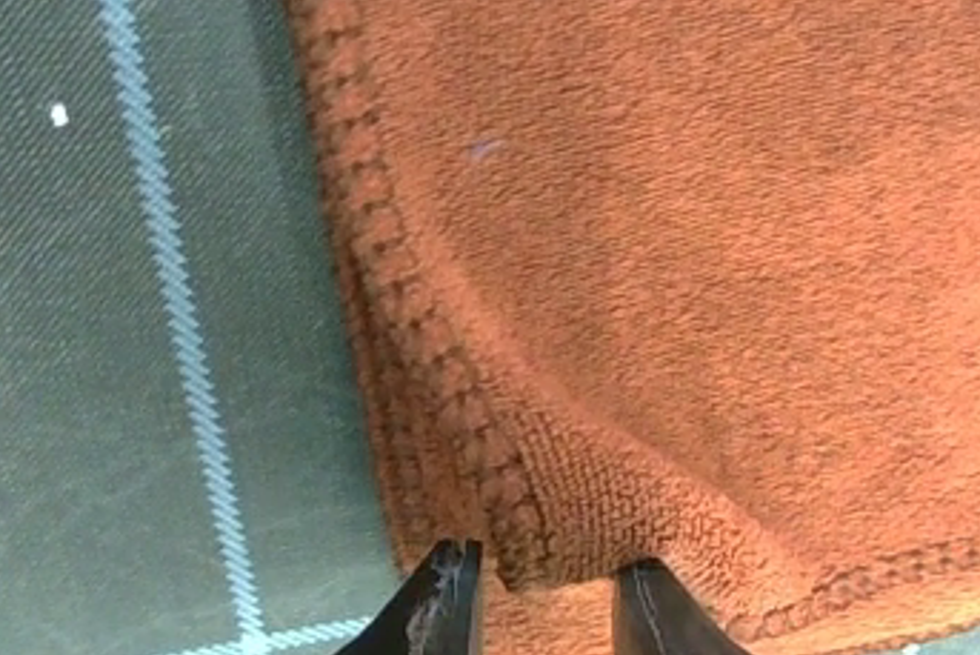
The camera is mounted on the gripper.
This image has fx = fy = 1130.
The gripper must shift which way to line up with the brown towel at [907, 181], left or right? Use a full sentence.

The side of the gripper that the brown towel at [907, 181] is on is the right.

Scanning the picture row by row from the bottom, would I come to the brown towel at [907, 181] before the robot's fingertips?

No.

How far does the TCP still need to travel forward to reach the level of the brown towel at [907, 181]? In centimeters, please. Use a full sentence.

Projected onto the approach axis, the distance from the fingertips to the brown towel at [907, 181] comes to 3 cm.

